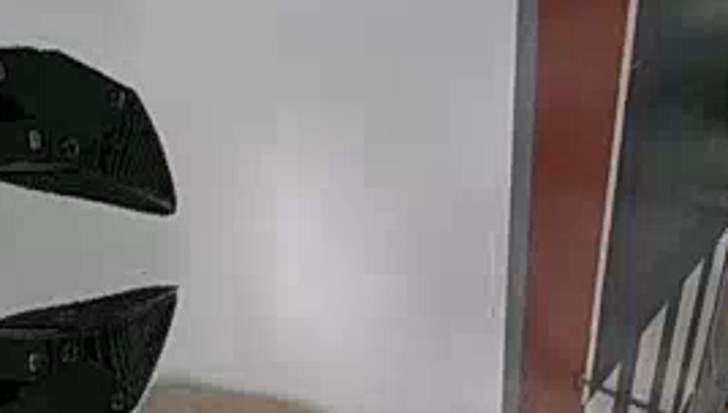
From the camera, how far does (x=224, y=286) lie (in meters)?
0.370

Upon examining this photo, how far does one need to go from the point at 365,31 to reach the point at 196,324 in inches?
8.83

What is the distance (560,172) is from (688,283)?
3296 mm

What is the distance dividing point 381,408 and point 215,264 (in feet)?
0.822

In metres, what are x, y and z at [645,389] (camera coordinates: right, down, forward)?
(2.365, 1.541, 4.780)

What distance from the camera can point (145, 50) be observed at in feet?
0.995

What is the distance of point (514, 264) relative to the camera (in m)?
2.466

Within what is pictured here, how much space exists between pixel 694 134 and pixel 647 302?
1.234 meters

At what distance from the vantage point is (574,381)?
11.217 feet

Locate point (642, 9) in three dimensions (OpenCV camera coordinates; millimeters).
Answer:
(1337, -943, 2857)

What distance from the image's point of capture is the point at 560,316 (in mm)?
3008

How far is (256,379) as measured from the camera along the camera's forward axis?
0.406 meters

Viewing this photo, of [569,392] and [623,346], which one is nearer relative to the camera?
[569,392]

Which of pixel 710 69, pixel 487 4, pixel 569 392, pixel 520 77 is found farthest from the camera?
pixel 710 69

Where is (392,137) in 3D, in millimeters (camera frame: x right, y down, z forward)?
(22, -52, 457)

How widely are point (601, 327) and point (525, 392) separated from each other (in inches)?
37.48

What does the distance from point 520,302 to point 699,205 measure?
9.632ft

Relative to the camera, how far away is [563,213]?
273.3 cm

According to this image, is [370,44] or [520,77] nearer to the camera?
[370,44]

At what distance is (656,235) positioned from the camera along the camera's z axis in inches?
156.21

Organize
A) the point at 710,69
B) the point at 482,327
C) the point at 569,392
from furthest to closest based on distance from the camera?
the point at 710,69, the point at 569,392, the point at 482,327

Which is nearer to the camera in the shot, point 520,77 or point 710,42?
point 520,77

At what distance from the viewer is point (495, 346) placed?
26.43 inches
